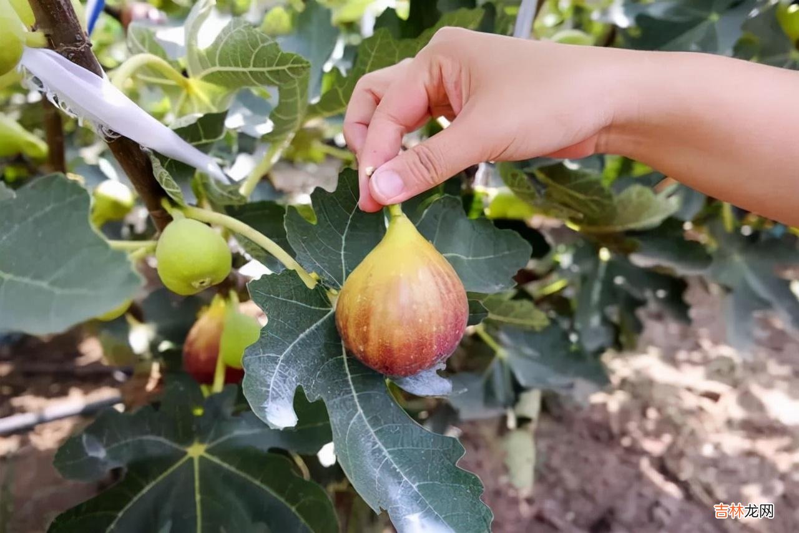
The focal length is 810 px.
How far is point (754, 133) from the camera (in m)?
0.376
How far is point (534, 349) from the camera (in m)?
0.584
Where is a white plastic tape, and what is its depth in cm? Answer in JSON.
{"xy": [110, 108], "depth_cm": 31.5}
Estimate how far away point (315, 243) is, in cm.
36.1
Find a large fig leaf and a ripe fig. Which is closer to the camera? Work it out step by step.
Large fig leaf: pixel (434, 222), depth ~ 39.7 cm
Ripe fig: pixel (402, 304), depth ~ 31.6 cm
Depths: 31.6 < 39.7
Closer: ripe fig
